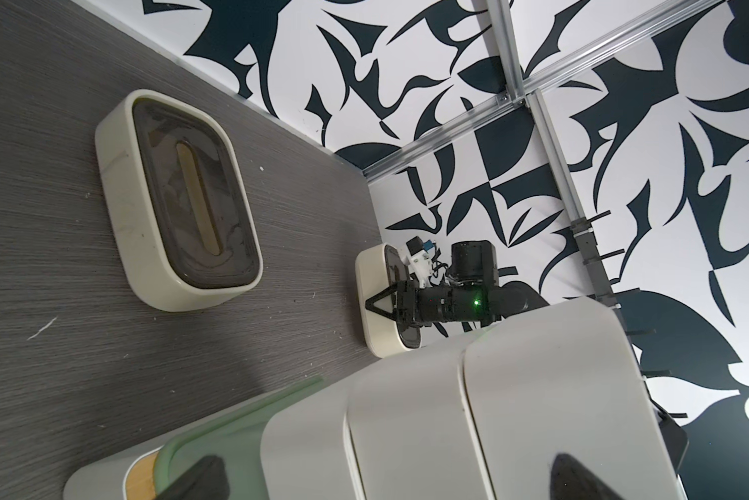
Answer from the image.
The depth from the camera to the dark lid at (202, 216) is 34 centimeters.
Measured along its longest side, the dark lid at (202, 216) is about 18 centimeters.
